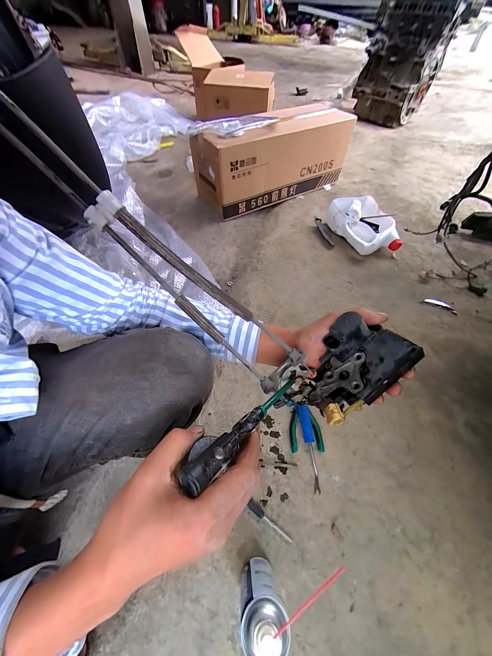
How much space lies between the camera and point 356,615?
0.406 m

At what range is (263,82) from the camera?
1.204 m

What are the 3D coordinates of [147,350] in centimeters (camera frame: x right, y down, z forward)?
(-9.9, 2.2, 22.6)

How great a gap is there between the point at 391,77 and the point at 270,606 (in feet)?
8.842

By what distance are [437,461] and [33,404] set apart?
2.502 feet

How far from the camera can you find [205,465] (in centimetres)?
16.8

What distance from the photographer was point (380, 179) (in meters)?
1.352

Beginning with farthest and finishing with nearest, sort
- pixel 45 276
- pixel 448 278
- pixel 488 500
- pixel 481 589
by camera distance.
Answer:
pixel 448 278, pixel 488 500, pixel 481 589, pixel 45 276

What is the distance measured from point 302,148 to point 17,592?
1360 mm

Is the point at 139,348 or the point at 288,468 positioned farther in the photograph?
the point at 288,468

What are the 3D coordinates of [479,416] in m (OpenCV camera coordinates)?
(0.612, 0.232, 0.592)

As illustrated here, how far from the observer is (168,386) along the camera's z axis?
214 mm

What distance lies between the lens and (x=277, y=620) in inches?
11.45

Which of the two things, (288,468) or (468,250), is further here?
(468,250)

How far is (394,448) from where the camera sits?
1.797 ft

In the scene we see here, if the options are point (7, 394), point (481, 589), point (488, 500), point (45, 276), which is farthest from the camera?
point (488, 500)

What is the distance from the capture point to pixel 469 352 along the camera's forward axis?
2.286ft

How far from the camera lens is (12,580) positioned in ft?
0.563

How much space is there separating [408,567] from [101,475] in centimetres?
66.1

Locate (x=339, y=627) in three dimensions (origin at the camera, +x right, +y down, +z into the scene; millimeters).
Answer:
(165, 529, 399)

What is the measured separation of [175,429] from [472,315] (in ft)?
3.365

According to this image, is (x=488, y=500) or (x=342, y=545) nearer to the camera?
(x=342, y=545)

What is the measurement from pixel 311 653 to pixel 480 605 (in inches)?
12.58
